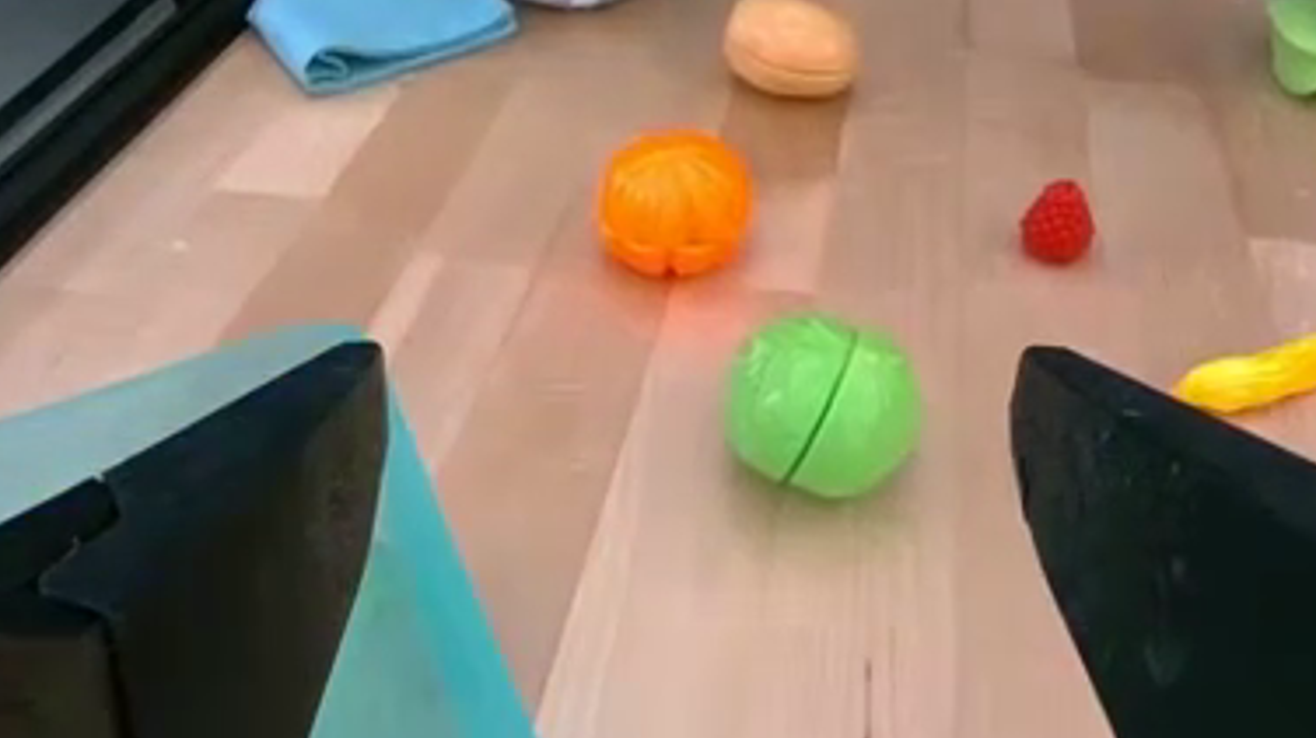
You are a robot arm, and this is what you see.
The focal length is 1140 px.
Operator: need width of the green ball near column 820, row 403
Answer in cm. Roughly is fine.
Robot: Maybe 5cm.
